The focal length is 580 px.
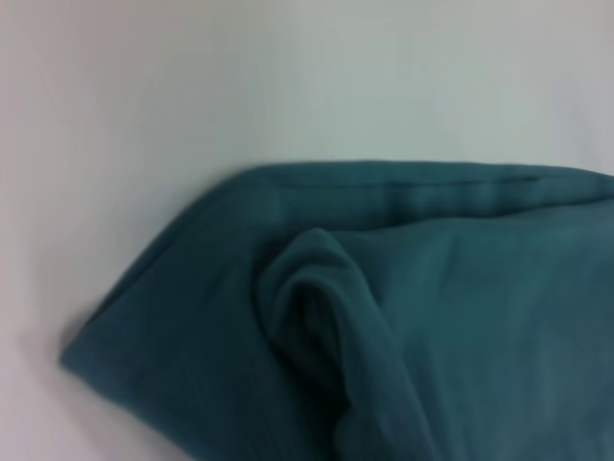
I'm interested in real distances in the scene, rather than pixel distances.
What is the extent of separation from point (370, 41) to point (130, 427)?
20.5cm

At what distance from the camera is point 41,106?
17.1 centimetres

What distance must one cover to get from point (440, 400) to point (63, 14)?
0.708 feet

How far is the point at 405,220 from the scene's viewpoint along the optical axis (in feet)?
0.91

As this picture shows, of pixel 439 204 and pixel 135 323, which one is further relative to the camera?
pixel 439 204

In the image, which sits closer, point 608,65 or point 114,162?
point 114,162

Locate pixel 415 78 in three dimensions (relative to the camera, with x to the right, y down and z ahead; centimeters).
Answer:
(6.1, -8.2, 30.8)

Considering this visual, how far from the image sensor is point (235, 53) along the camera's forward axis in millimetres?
224

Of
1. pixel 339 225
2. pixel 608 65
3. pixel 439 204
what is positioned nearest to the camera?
pixel 339 225

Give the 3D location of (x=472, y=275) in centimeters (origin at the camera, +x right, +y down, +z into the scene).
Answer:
(8.8, 2.1, 29.9)

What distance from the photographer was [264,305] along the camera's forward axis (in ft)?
0.69

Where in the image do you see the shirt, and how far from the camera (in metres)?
(432, 317), 0.274 metres

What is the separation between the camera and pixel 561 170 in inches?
15.66

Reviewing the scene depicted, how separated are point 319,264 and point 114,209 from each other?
81 mm

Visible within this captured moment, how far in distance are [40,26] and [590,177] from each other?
0.38m

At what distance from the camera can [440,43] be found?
332 mm

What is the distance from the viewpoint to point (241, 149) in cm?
21.8

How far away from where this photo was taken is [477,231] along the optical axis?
1.006ft
